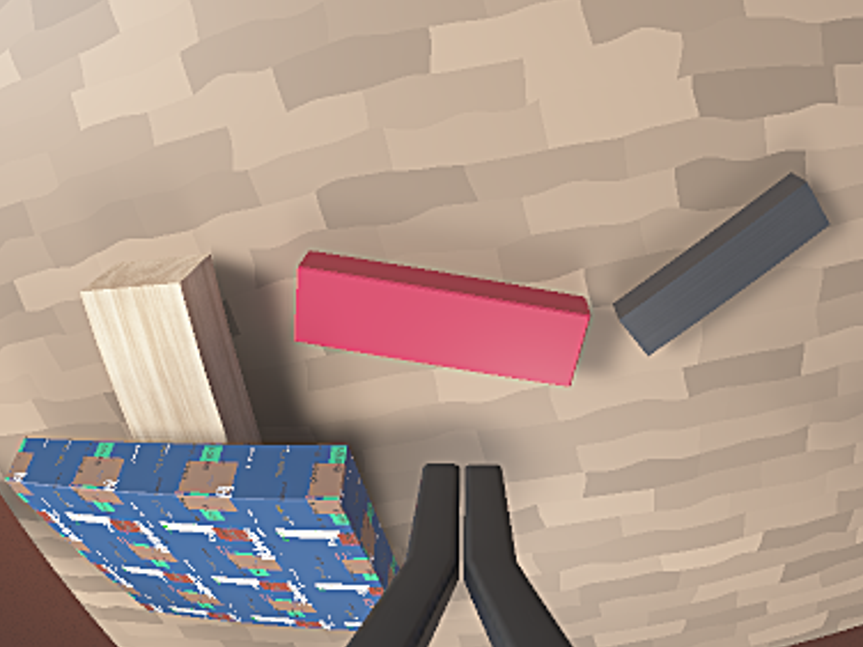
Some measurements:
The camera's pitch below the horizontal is 62 deg.
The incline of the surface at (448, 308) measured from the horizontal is 0 deg.
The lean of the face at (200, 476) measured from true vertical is 17 deg.
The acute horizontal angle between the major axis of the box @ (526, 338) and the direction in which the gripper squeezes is 9 deg.
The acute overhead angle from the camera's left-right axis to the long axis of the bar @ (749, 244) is 42 deg.
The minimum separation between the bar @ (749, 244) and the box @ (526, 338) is 1.2 centimetres.
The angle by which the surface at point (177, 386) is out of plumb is 90 deg.
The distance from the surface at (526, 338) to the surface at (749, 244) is 9.5 centimetres.
